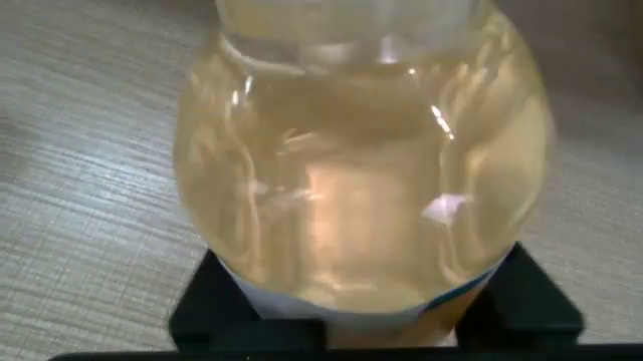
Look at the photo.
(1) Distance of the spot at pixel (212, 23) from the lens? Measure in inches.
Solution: 7.4
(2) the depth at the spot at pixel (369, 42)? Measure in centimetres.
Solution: 18.7
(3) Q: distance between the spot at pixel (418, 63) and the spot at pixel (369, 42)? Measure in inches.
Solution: 1.2
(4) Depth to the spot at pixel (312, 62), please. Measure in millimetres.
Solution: 182
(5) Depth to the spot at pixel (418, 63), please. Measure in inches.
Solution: 7.3
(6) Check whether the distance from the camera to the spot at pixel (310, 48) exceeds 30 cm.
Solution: No.
